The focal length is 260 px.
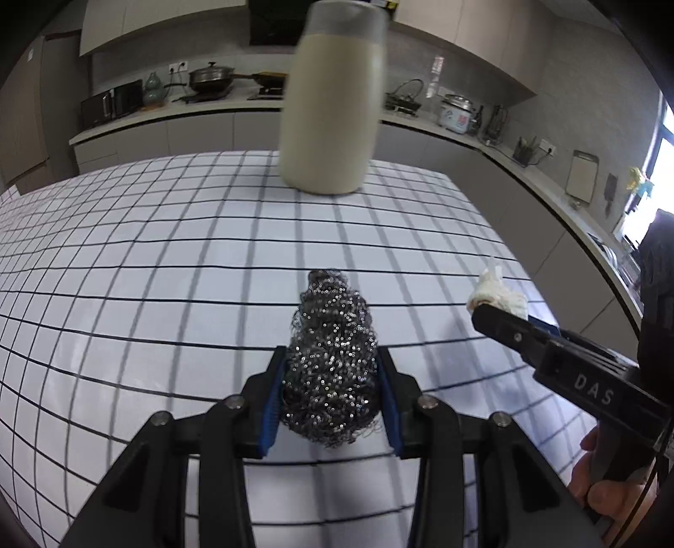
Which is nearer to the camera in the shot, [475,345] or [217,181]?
[475,345]

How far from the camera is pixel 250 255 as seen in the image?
0.234 meters

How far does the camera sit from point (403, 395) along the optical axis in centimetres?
8.2

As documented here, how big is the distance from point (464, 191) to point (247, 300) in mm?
1962

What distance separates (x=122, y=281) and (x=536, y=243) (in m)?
1.639

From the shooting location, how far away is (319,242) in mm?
261

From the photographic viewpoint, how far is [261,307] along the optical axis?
196mm

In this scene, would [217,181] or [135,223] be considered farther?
[217,181]

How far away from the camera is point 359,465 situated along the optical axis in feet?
0.422

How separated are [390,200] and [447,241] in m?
0.102

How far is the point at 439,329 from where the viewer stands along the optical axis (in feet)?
0.681

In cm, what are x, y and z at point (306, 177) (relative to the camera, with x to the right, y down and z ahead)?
(-3.1, -14.2, 31.3)

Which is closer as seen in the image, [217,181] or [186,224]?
[186,224]

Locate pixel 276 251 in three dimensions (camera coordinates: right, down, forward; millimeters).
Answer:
(-51, -34, 242)

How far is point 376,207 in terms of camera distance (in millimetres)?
329

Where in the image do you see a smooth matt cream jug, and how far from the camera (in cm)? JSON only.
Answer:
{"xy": [332, 105], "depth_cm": 24.0}

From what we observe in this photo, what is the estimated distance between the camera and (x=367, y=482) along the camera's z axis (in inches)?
4.76

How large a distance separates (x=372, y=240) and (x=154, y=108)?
6.242 feet
